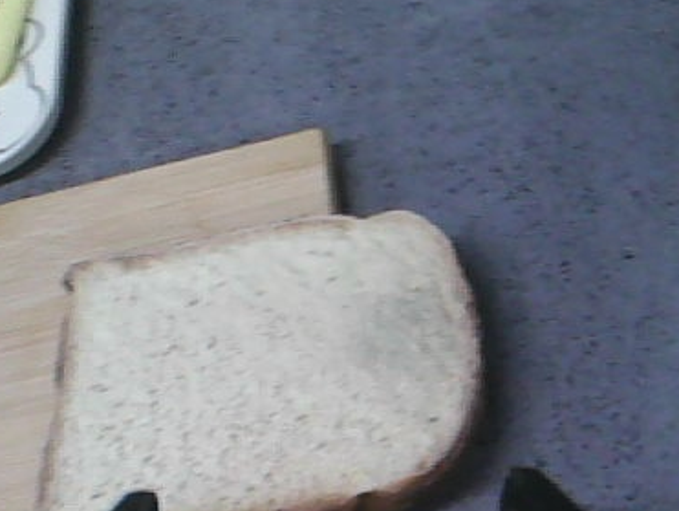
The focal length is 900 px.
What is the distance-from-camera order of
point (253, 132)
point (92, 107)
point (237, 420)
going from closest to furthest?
point (237, 420)
point (253, 132)
point (92, 107)

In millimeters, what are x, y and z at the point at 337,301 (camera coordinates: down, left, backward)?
(15, 1, -286)

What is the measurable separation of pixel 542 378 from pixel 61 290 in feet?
0.587

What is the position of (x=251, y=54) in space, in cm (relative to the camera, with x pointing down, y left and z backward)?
(-9.0, 4.0, -41.1)

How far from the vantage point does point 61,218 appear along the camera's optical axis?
0.358 metres

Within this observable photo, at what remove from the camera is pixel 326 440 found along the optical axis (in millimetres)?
259

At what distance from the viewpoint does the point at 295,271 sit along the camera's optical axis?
29.6cm

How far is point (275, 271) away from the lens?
0.298 meters

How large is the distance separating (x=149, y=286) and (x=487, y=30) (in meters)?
0.180

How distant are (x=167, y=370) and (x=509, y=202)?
137 mm

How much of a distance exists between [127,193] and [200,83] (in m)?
0.076

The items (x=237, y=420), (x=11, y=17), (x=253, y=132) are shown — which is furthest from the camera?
(x=11, y=17)

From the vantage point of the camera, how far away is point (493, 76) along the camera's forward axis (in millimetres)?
368

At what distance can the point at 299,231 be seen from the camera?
0.999 feet

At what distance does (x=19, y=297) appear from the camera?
0.341 meters

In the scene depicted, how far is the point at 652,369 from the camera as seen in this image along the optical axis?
0.282m

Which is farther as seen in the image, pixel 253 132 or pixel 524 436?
pixel 253 132

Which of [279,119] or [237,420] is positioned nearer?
[237,420]

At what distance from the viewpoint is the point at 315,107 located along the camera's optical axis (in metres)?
0.382

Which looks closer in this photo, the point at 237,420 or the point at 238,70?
the point at 237,420

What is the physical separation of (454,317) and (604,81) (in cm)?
13.4

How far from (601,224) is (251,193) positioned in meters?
0.127

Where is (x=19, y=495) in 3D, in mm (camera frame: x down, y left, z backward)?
(79, 106, -293)
